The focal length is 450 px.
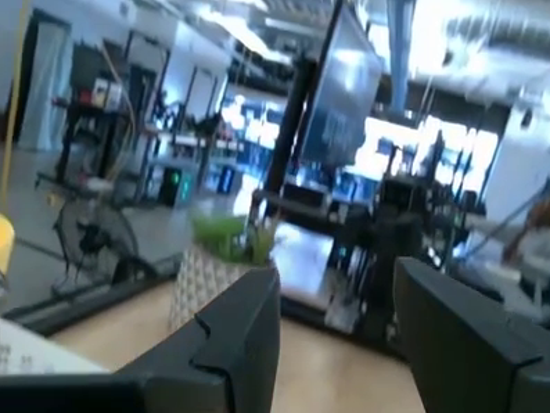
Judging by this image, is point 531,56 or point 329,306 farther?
point 531,56

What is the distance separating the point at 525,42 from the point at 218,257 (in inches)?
170.55

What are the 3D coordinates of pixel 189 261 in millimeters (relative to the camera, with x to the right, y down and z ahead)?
(-113, 72, 598)

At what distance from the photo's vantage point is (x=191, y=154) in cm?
491.4

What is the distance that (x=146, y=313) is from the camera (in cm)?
65.6

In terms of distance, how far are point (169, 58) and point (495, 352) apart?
542.7cm

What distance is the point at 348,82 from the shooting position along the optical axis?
140.8cm

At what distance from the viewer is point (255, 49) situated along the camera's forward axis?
5070mm

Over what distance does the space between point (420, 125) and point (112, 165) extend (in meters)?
3.16

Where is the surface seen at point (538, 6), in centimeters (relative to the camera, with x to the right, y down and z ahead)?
(214.9, -163.5, 351.3)

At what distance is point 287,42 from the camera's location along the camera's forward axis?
497.8 centimetres

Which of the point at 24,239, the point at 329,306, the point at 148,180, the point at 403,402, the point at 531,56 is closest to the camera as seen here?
the point at 403,402

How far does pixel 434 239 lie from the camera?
0.60 m

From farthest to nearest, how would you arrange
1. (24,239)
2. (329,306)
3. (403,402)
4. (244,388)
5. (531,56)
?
(531,56) > (24,239) > (329,306) > (403,402) > (244,388)

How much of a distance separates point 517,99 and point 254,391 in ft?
16.68

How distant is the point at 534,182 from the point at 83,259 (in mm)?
4080

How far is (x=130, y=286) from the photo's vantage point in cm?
71.3

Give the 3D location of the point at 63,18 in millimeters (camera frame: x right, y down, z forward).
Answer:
(-2255, -2001, 4783)

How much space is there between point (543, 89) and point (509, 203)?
1.18 meters

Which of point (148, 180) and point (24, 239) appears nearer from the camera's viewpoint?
point (24, 239)

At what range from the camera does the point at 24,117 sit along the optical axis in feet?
15.82

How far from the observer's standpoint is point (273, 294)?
8.9 centimetres

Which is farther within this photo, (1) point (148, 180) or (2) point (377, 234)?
(1) point (148, 180)
